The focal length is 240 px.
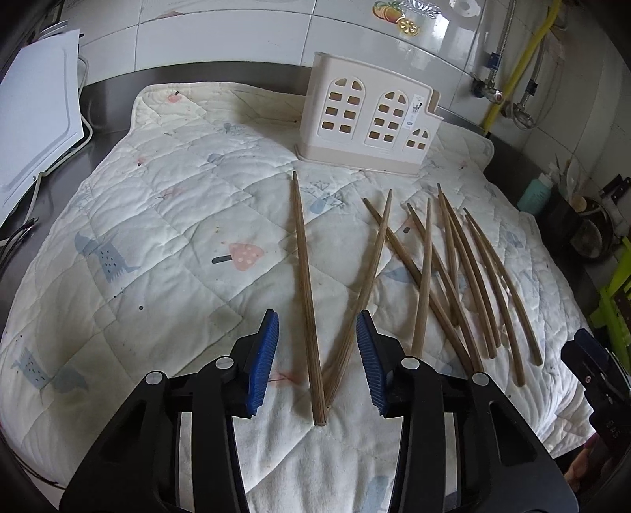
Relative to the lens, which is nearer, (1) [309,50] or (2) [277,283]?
(2) [277,283]

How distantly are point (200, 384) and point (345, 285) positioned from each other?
127mm

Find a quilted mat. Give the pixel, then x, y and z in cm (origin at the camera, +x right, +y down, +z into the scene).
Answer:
(157, 236), at (-12.9, -1.5, 16.4)

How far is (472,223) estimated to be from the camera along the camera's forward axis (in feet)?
0.939

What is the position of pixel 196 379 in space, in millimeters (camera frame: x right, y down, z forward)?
(-39, 40, 63)

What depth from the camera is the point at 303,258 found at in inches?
6.98

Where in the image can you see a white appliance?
(35, 118)

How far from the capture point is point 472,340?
0.151 metres

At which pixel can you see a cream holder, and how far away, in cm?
(370,126), 26.9 cm

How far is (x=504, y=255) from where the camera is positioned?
259 millimetres

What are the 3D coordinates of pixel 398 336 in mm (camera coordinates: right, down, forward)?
(55, 56, 154)

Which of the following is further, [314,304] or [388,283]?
[388,283]

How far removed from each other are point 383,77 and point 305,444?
335 millimetres

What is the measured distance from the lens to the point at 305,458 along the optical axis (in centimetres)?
9.1

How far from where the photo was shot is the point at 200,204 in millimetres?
200

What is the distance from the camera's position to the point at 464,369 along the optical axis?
0.467 feet

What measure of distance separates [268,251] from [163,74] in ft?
1.357

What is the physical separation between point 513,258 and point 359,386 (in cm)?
29.2

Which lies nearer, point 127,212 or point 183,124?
point 127,212

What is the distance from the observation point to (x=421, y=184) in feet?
1.083
